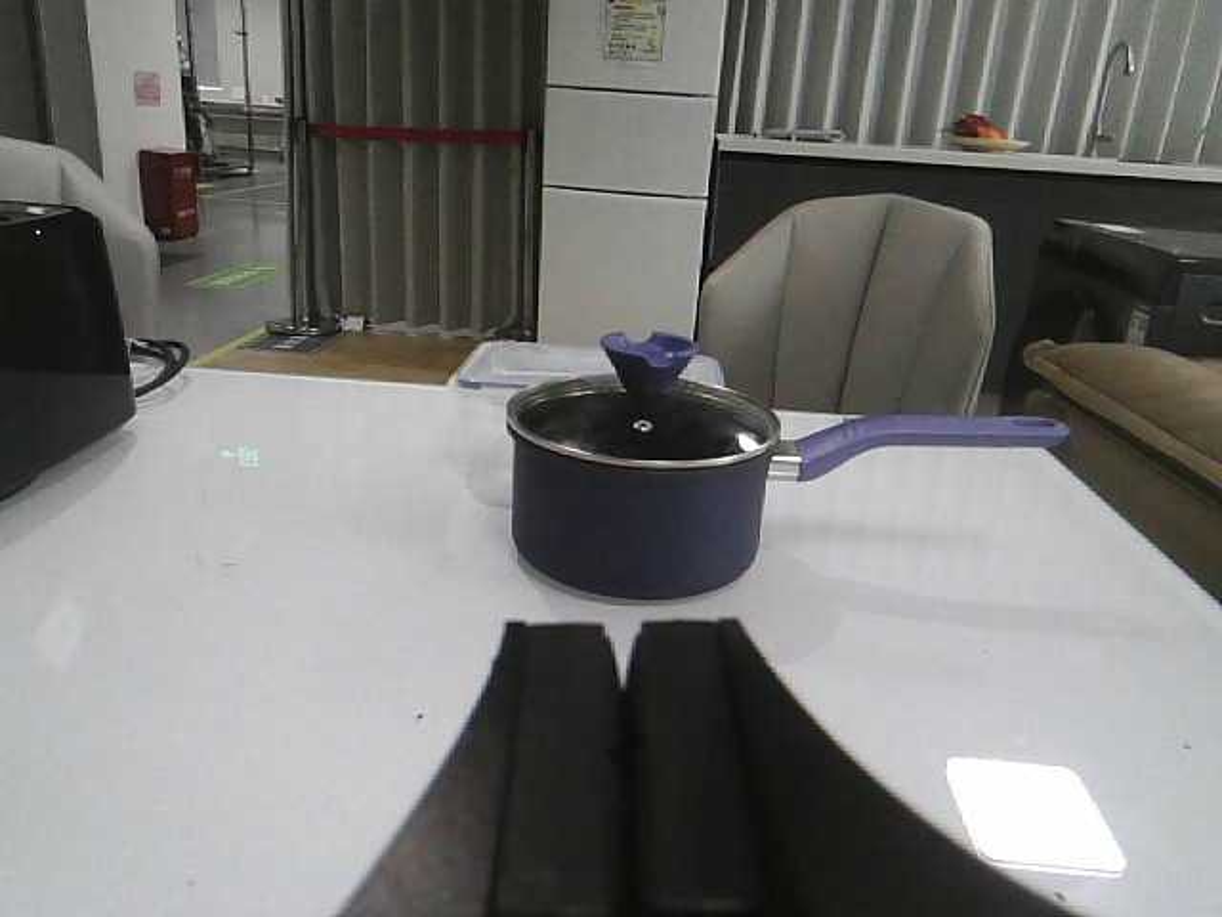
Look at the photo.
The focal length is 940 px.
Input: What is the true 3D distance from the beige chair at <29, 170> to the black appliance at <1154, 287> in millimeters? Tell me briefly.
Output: Just about 1955 mm.
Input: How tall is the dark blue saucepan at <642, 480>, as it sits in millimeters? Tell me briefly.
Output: It stands 133 mm high.
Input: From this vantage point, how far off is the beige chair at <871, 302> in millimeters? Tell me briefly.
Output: Depth: 1561 mm.
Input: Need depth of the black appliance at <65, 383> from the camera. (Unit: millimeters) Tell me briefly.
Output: 658 mm or so.
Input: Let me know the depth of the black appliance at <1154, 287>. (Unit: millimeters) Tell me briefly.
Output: Approximately 1698 mm.
